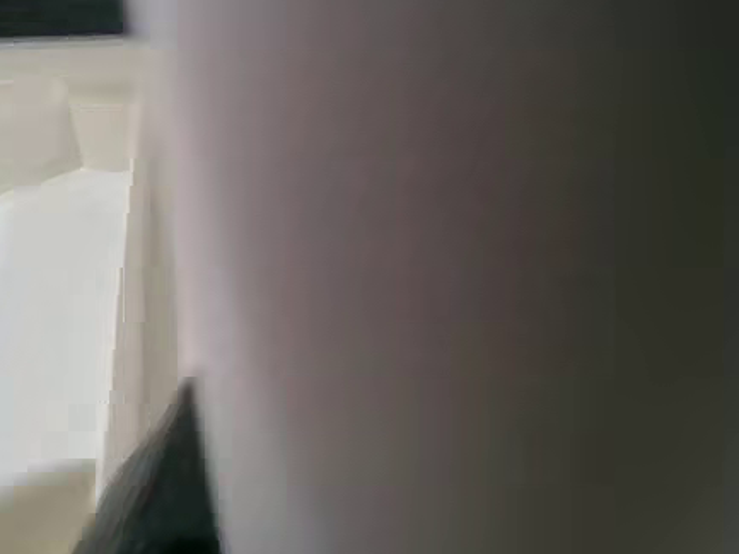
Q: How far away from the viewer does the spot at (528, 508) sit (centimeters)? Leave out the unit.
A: 7.5
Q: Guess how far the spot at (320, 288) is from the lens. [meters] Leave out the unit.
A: 0.074
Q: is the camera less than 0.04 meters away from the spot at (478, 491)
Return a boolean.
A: False
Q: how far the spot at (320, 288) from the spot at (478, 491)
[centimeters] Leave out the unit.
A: 2.6
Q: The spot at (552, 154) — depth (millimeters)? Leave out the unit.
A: 71
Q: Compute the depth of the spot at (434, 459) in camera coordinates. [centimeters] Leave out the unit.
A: 7.2
